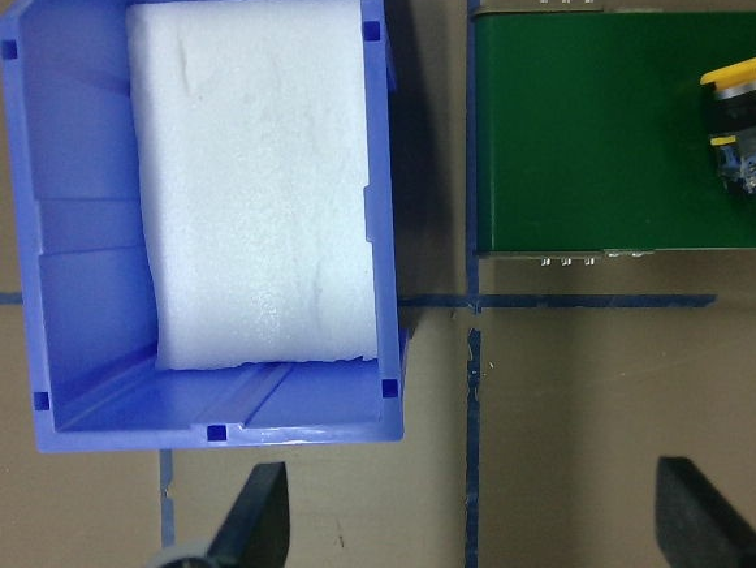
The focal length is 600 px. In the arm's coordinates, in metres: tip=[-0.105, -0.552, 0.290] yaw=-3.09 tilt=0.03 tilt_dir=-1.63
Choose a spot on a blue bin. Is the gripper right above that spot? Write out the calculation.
Blue bin: pixel (102, 397)
Spot straight below the gripper: (438, 302)
Offset right in the image ~ -0.209 m
Offset up in the image ~ -0.041 m
Image right, in the arm's axes = (cos(yaw), sin(yaw)) = (cos(-3.09), sin(-3.09)) = (-0.999, -0.052)
Image up, in the arm's axes = (-sin(yaw), cos(yaw)) = (0.052, -0.999)
Move = offset right * image right + offset up * image up = -0.209 * (-0.999, -0.052) + (-0.041) * (0.052, -0.999) = (0.207, 0.052) m
Target = tip + move = (-0.105, -0.552) + (0.207, 0.052) = (0.102, -0.500) m
Length of the move = sqrt(0.207**2 + 0.052**2) = 0.213 m
Lined up (within 0.02 m)? 0.213 >= 0.02, so no
